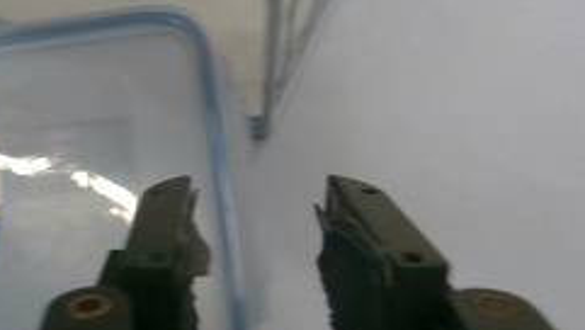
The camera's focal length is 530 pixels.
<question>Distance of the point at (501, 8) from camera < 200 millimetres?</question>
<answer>no</answer>
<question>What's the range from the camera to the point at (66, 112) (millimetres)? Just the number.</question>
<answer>152</answer>
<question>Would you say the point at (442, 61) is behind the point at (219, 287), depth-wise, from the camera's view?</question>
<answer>yes</answer>
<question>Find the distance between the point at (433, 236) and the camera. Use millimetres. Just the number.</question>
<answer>217</answer>
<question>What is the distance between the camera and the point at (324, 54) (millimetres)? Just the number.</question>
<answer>242</answer>
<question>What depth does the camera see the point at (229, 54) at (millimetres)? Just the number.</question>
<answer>225</answer>
